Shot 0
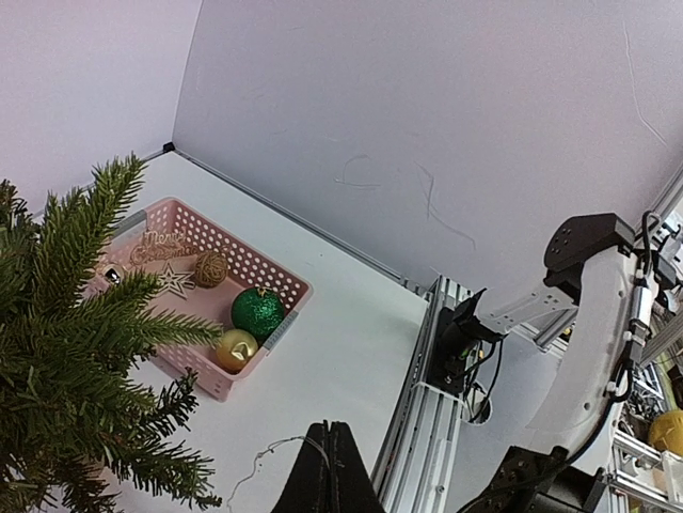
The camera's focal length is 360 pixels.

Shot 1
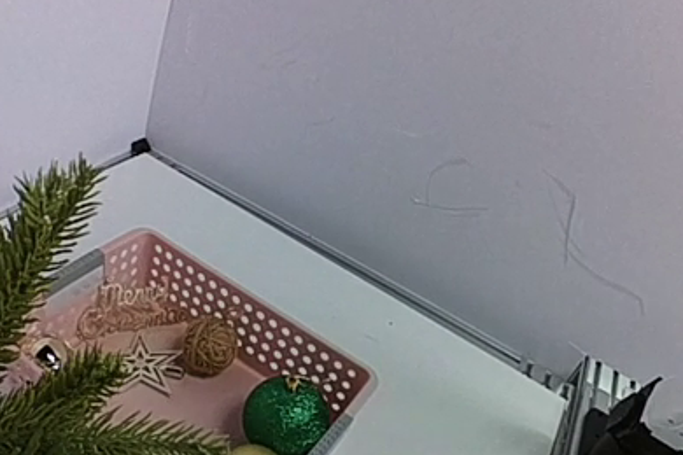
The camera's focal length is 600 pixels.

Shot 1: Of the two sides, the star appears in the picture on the left.
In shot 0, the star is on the left.
